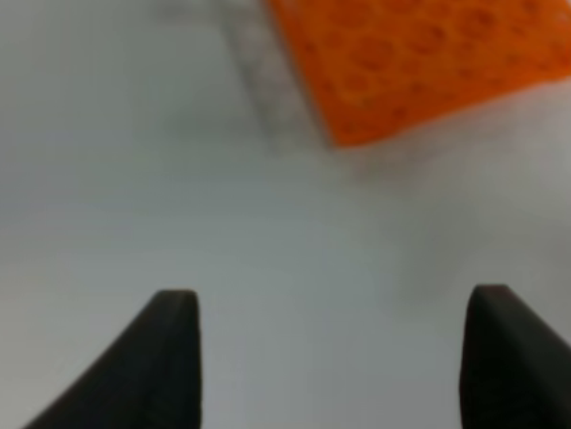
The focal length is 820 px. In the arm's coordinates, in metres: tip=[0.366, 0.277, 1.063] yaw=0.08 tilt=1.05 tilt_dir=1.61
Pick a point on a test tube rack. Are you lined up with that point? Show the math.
Test tube rack: pixel (441, 7)
Spot straight below the gripper: below the image
Gap right in the image ≈ 0.100 m
Gap up in the image ≈ 0.341 m
Image right, in the arm's axes = (cos(yaw), sin(yaw)) = (cos(0.08), sin(0.08)) = (0.997, 0.080)
Image up, in the arm's axes = (-sin(yaw), cos(yaw)) = (-0.080, 0.997)
Move = gap right * image right + gap up * image up = 0.100 * (0.997, 0.080) + 0.341 * (-0.080, 0.997) = (0.072, 0.348) m
Goal = tip + move = (0.366, 0.277) + (0.072, 0.348) = (0.438, 0.625) m
Distance to move = sqrt(0.072^2 + 0.348^2) = 0.355 m
Lined up (within 0.02 m)? 0.355 >= 0.02, so no
